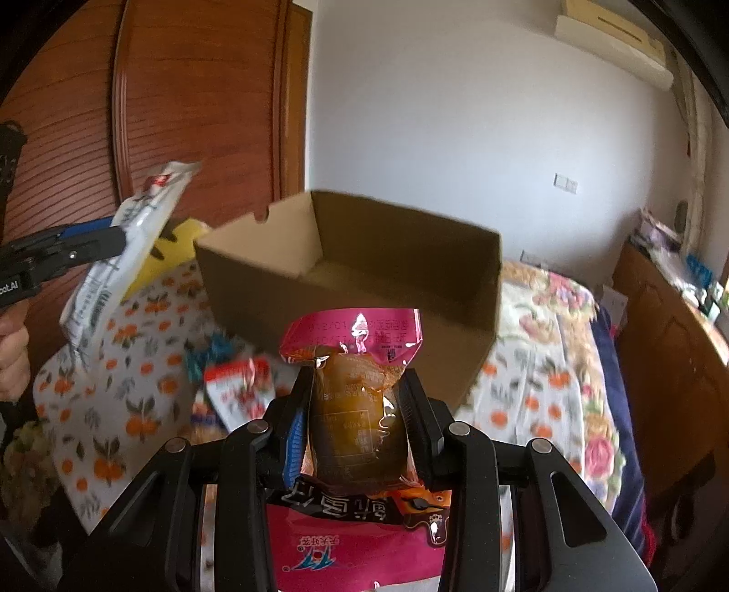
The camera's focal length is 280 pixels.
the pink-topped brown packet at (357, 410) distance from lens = 88 millimetres
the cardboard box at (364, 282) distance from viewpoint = 436 millimetres
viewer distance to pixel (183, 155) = 682 millimetres
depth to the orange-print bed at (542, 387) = 275 millimetres
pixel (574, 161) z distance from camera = 1212 millimetres
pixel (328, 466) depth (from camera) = 81 millimetres
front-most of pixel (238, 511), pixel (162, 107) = Pixel (238, 511)
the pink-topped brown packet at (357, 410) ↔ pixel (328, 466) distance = 22 millimetres
